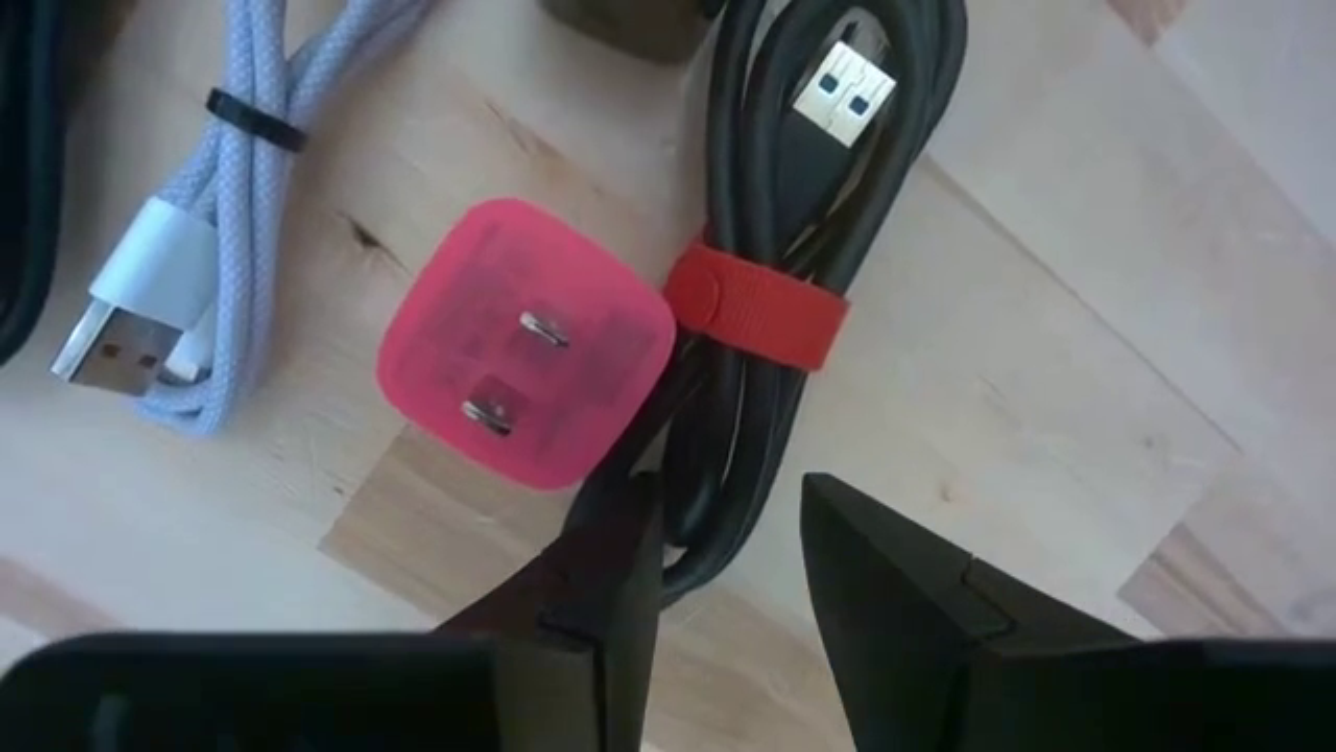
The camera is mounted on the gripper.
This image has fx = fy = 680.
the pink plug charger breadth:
1.3 inches
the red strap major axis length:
1.1 inches
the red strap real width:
0.5 inches
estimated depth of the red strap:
4.2 inches
